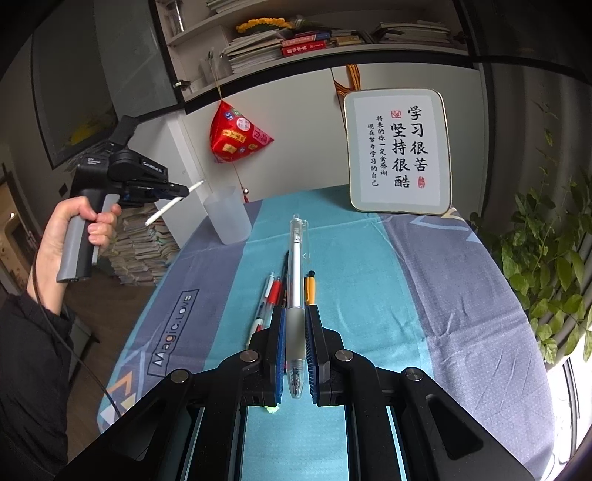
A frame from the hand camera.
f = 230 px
> With col = int(2 * x / width), which index would the sign get, column 0 or column 1?
column 1
> In a pixel editor, which arrow, left or right, would you hold to drag a marker placed on the cup over to the sign?
right
